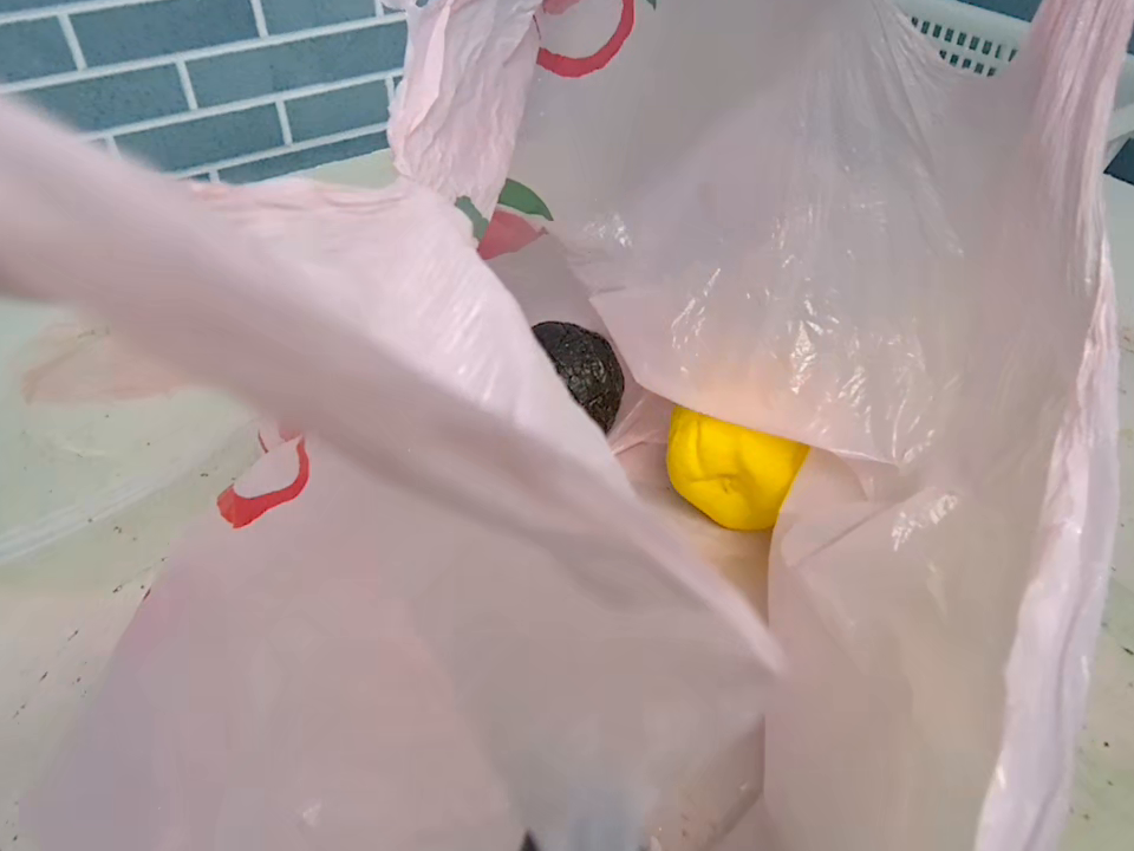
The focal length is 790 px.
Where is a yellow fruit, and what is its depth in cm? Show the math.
Location: (735, 467)
Edge pixels: (667, 456), (788, 492)
Apparent span = √((788 - 667)² + (492 - 456)²) = 126 px
Actual span ≈ 5.1 cm
Distance = focal length × actual span / apparent span = 790 × 5.1 / 126 = 32.0 cm
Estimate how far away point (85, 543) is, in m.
0.360
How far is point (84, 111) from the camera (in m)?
0.584
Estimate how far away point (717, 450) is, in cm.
32.5
